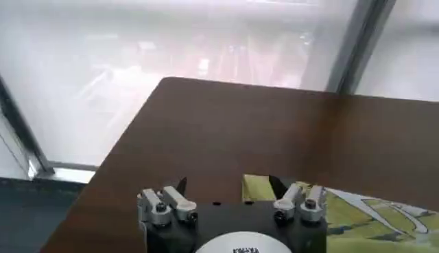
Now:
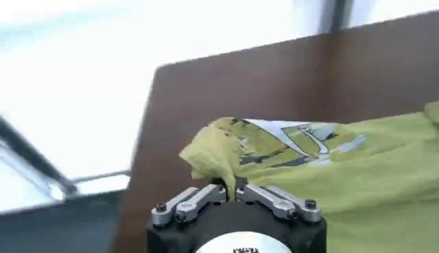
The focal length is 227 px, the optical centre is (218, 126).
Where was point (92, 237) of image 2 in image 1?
[49, 225]
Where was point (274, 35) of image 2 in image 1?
[283, 80]
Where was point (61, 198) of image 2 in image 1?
[33, 175]
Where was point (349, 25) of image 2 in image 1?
[355, 92]
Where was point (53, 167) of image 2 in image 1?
[36, 142]
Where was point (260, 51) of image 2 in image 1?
[264, 90]
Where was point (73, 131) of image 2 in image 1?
[68, 114]
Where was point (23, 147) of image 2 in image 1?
[14, 115]
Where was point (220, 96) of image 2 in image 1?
[212, 121]
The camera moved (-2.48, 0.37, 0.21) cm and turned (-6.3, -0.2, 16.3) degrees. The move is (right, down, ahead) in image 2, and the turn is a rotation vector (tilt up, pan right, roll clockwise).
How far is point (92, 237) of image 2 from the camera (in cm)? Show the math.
In image 1: (49, 225)
Lens distortion: small
Without the rotation = (49, 225) rotated by (6.3, 0.2, -16.3) degrees = (88, 237)
Shift in x = 88 - 92 = -4 px, too small to triangulate
Depth ~ 109.1 cm
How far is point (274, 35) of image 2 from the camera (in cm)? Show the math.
In image 1: (283, 80)
Lens distortion: small
Without the rotation = (283, 80) rotated by (6.3, 0.2, -16.3) degrees = (266, 36)
Shift in x = 266 - 274 = -8 px, too small to triangulate
Depth ~ 70.8 cm
